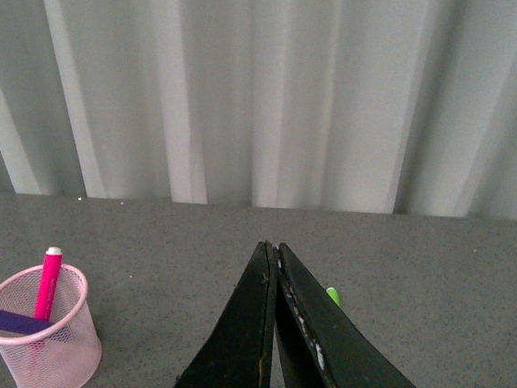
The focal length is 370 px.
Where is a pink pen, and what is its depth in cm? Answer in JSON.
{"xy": [52, 265], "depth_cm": 33.6}
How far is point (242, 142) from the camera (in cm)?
60.5
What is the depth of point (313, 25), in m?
0.488
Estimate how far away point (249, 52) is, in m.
0.528
